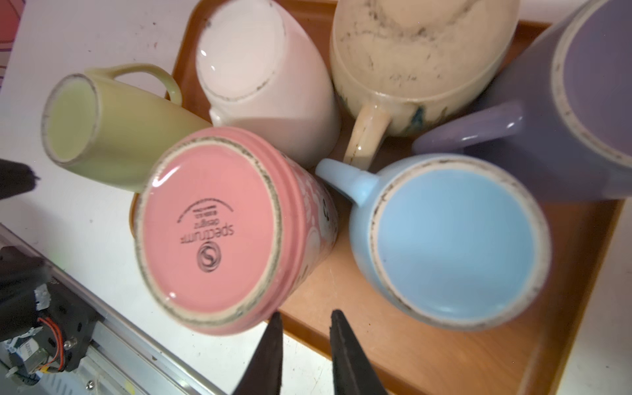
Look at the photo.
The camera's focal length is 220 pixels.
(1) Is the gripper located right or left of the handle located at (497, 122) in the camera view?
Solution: left
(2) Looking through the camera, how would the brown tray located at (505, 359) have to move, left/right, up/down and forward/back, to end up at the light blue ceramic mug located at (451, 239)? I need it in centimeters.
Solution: left by 8.6 centimetres, up by 9.2 centimetres, back by 7.1 centimetres
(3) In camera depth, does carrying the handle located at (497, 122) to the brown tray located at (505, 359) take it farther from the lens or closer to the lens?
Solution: farther
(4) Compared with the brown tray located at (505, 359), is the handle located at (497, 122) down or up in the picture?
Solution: up
